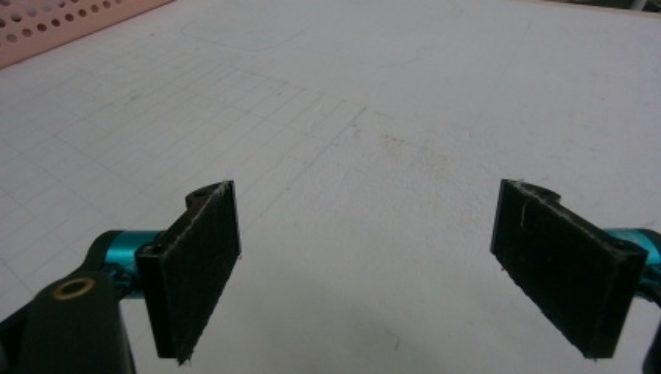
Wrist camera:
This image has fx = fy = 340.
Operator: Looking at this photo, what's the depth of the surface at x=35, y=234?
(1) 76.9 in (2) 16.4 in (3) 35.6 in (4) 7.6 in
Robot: (4) 7.6 in
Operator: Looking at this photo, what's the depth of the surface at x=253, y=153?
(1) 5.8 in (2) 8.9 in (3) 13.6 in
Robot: (2) 8.9 in
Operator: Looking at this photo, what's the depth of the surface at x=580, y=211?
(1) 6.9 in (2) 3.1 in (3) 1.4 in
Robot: (1) 6.9 in
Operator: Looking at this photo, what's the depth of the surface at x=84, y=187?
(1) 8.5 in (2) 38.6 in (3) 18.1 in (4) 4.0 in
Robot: (1) 8.5 in
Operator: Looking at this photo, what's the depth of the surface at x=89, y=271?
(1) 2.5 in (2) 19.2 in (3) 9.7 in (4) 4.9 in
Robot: (1) 2.5 in
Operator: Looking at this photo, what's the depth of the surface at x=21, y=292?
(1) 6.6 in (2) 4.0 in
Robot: (1) 6.6 in
